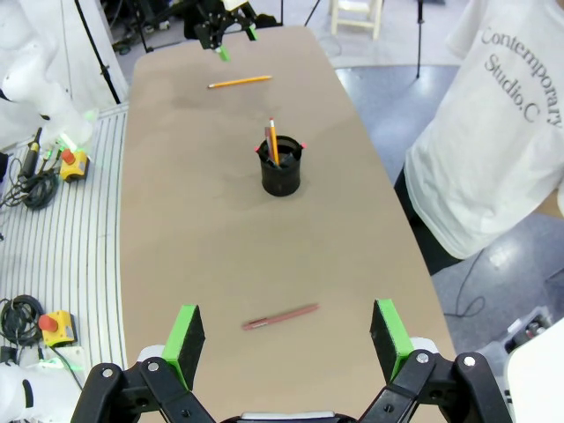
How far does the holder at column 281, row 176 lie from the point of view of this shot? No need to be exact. Approximately 61 cm
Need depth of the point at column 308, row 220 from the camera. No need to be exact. Approximately 64 cm
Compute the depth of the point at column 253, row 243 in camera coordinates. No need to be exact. Approximately 62 cm
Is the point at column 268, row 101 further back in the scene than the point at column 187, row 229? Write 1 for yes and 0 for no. 1
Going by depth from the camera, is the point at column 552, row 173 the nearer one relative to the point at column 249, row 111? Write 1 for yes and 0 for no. 1
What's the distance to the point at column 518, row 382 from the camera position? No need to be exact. Approximately 46 cm
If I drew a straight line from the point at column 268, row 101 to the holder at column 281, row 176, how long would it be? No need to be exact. Approximately 30 cm
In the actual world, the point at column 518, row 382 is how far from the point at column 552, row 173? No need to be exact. Approximately 42 cm
